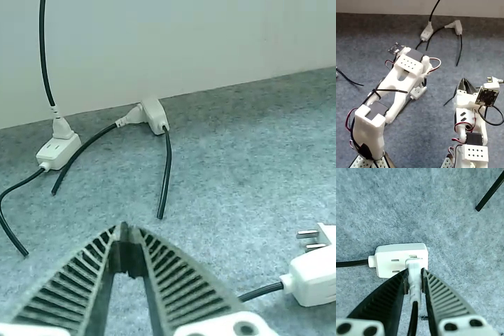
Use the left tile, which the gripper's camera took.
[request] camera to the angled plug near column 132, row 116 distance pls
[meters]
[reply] That's 0.385 meters.
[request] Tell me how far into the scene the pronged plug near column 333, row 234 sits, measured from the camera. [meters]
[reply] About 0.221 meters from the camera.
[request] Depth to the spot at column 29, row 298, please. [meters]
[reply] It's roughly 0.087 meters from the lens.
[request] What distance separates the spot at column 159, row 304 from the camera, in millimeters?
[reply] It's 86 millimeters away.
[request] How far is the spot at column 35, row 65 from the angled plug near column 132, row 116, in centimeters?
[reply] Best guess: 14.2 centimeters.
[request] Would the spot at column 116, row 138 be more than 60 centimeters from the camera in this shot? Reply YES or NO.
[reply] NO
